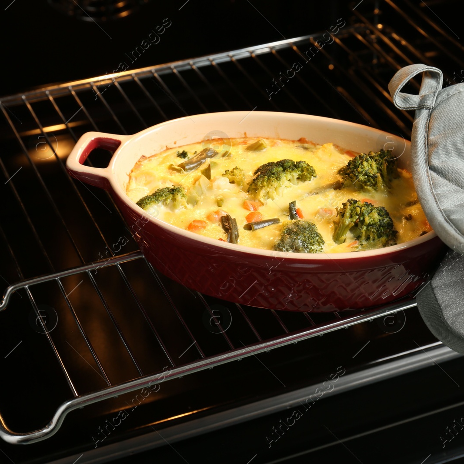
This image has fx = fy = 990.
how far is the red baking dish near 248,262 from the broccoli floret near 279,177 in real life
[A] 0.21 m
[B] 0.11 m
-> [B] 0.11 m
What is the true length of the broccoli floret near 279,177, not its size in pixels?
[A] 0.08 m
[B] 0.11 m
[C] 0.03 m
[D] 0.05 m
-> [D] 0.05 m
